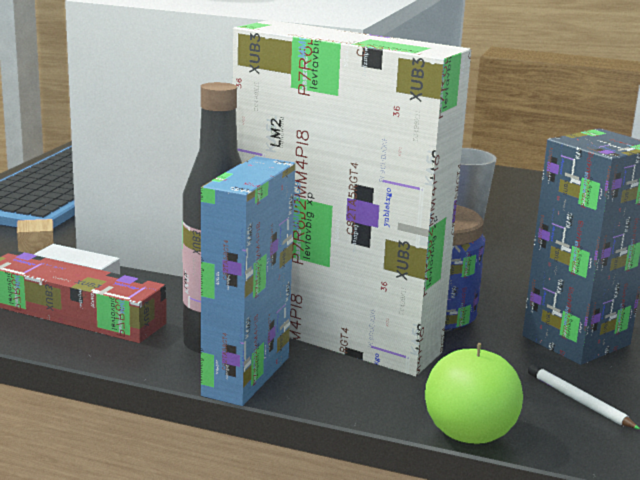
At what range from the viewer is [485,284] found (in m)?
1.06

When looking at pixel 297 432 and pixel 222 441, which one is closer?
pixel 297 432

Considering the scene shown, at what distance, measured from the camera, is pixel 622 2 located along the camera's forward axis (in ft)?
11.86

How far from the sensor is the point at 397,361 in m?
0.88

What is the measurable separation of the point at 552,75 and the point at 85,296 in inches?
104.57

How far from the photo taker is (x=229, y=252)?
77.2 cm

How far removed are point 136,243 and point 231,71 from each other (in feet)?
0.71

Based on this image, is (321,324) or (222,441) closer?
(321,324)

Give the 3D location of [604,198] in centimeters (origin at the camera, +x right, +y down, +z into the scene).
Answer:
(23.6, -3.4, 85.0)

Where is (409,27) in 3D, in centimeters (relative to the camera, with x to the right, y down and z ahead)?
(12.2, -29.1, 140.4)

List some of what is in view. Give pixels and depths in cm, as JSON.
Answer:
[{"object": "pen", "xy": [581, 397], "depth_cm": 83.8}]

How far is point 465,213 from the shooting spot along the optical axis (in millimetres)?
964

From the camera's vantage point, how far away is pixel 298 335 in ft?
3.03

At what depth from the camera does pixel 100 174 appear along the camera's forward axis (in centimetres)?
104.0

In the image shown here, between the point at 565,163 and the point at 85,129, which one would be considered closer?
the point at 565,163

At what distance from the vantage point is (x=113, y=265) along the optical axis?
0.98 metres

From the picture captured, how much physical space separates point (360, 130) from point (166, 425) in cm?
165.9

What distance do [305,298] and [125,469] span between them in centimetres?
141.2
